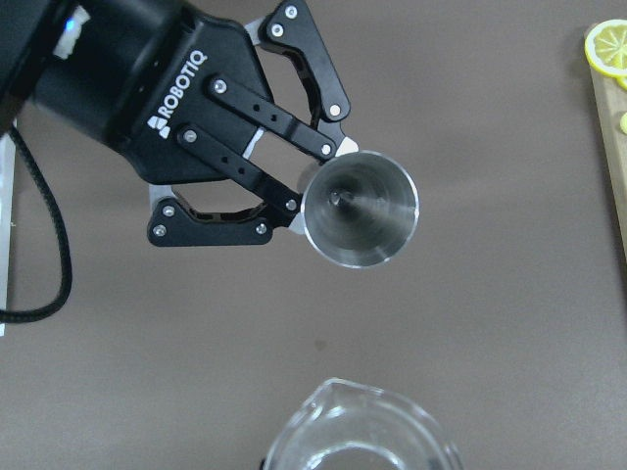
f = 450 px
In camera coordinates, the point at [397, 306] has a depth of four hundred eight millimetres.
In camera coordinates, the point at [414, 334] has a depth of four hundred three millimetres.
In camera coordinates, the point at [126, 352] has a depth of four hundred thirteen millimetres.
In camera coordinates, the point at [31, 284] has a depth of four hundred thirty millimetres.
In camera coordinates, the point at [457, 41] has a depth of four hundred forty-nine millimetres.
